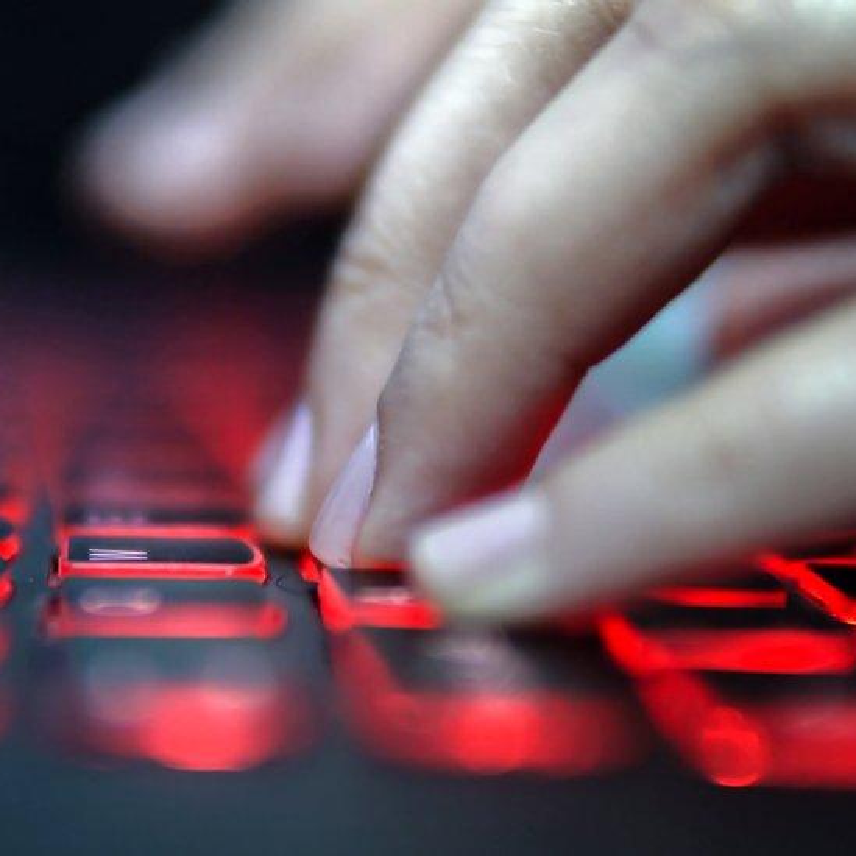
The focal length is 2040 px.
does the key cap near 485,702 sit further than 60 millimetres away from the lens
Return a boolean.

True

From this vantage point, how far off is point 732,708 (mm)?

It's roughly 113 millimetres from the lens.

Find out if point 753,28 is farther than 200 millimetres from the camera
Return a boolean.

False

